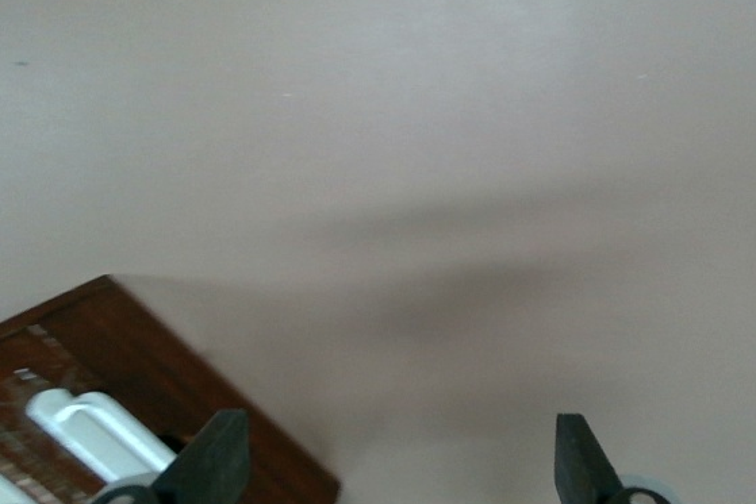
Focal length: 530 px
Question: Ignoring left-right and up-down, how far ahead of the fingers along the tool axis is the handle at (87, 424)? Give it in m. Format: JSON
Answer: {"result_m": 0.225}

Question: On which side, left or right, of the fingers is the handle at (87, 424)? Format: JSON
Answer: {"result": "left"}

